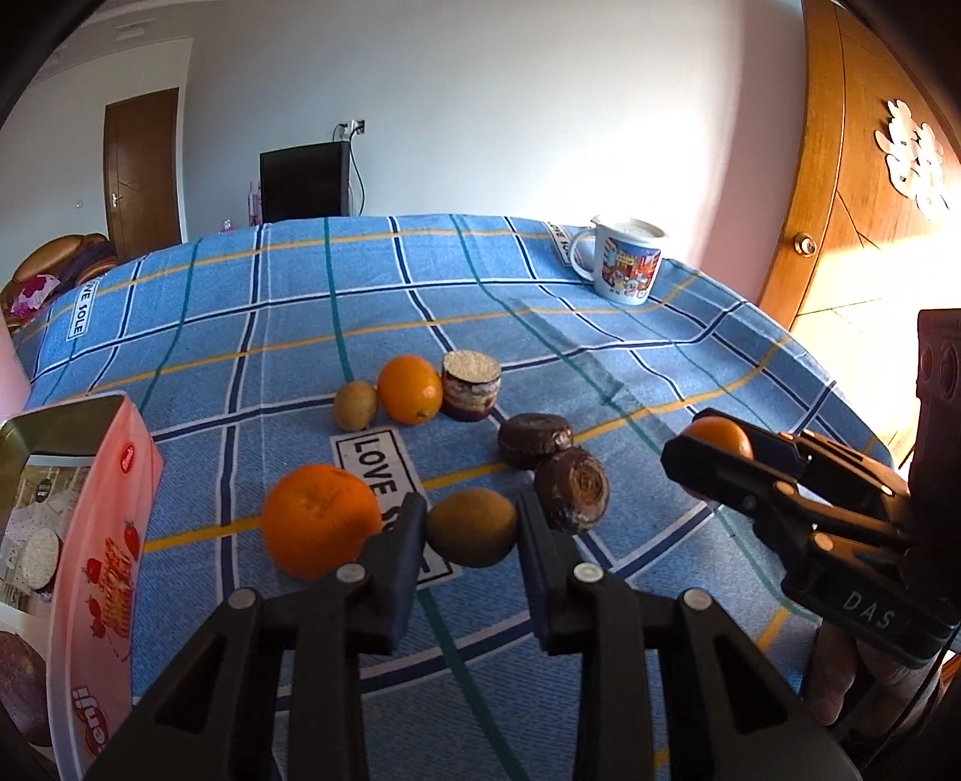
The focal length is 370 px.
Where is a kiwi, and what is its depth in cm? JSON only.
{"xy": [472, 528], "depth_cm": 10.3}
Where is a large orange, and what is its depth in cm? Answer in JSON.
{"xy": [321, 519], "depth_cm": 11.4}
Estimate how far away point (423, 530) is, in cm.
10.6
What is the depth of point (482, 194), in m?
1.179
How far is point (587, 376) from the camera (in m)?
0.255
